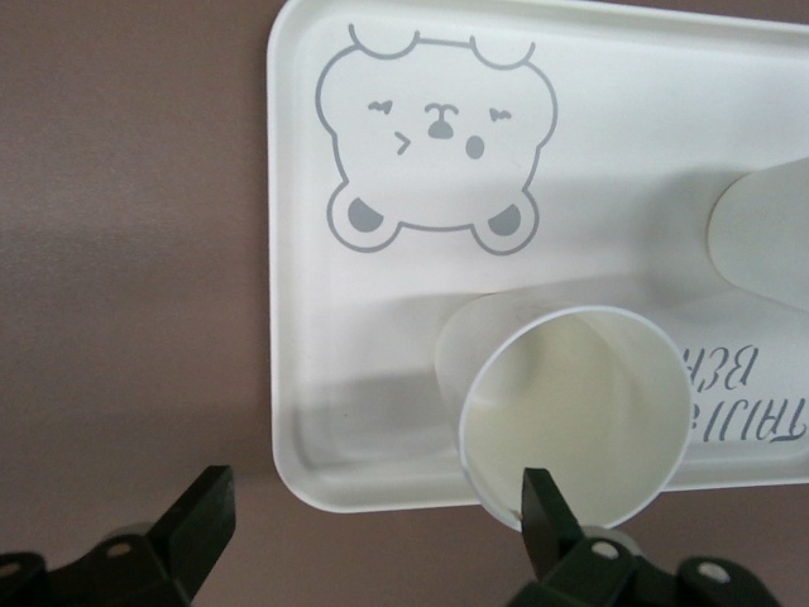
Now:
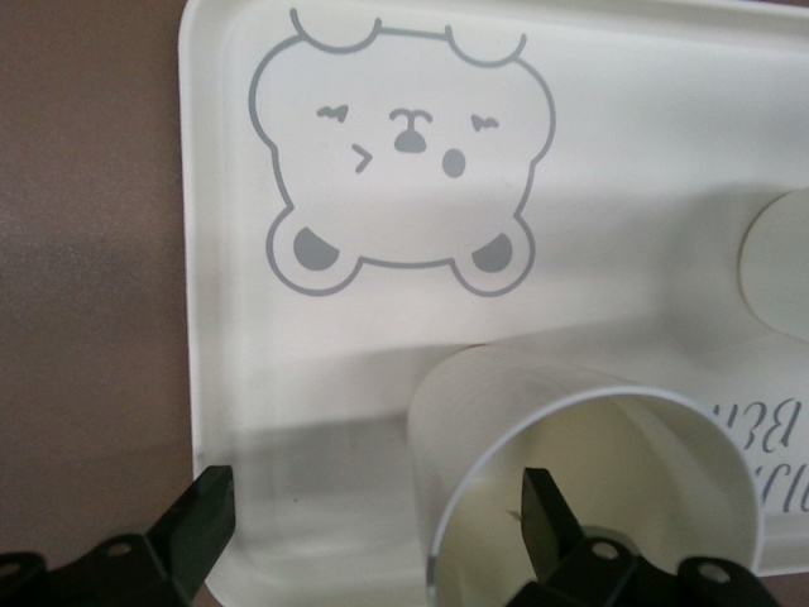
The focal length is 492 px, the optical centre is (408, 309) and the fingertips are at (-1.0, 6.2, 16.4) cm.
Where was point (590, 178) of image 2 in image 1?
[585, 160]
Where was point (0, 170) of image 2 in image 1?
[126, 151]
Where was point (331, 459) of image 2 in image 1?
[375, 383]
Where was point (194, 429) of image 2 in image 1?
[272, 357]
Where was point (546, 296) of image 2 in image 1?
[547, 256]
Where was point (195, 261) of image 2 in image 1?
[276, 225]
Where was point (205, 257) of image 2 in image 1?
[283, 223]
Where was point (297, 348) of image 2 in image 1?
[349, 293]
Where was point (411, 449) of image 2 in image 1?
[439, 374]
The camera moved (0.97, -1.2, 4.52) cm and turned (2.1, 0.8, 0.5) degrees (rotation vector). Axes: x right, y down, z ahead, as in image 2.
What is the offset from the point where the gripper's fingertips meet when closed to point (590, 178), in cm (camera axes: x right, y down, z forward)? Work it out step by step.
Same point in image 1: (585, 160)
Lens distortion: small
With the camera's turn undone = (585, 160) rotated by (-2.1, -0.8, -0.5) degrees = (574, 179)
Parallax in x = 574 − 590 = -16 px
Pixels from centre = 574 − 408 = 166 px
Depth = (focal length × move right − pixels from centre × move ahead) / parallax = (492 × 0.97 − 166 × 4.52) / (-16) = (477.24 − 750.32) / (-16) = -273.08 / (-16) = 17.1 cm
Right of the camera = (x − centre x) × depth / focal length = (590 − 408) × 17.1 / 492 = 6.3 cm
Down from the camera = (y − centre y) × depth / focal length = (178 − 309) × 17.1 / 492 = -4.6 cm
Offset = (right, down, depth) − fingertips = (6.3, -4.6, 17.1) − (-1.0, 6.2, 16.4) = (7.3, -10.8, 0.7) cm
Is that point where the fingertips would close? no
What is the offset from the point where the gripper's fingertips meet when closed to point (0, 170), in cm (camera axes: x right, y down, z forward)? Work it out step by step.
Same point in image 1: (126, 151)
Lens distortion: small
With the camera's turn undone = (126, 151) rotated by (-2.1, -0.8, -0.5) degrees = (119, 172)
Parallax in x = 119 − 0 = 119 px
Pixels from centre = 119 − 408 = -289 px
Depth = (focal length × move right − pixels from centre × move ahead) / parallax = (492 × 0.97 − (-289) × 4.52) / 119 = (477.24 − (-1306.28)) / 119 = 1783.52 / 119 = 15.0 cm
Right of the camera ≈ -12.6 cm
Down from the camera ≈ -4.3 cm
Offset = (right, down, depth) − fingertips = (-12.6, -4.3, 15.0) − (-1.0, 6.2, 16.4) = (-11.6, -10.5, -1.4) cm
Is that point where the fingertips would close? no
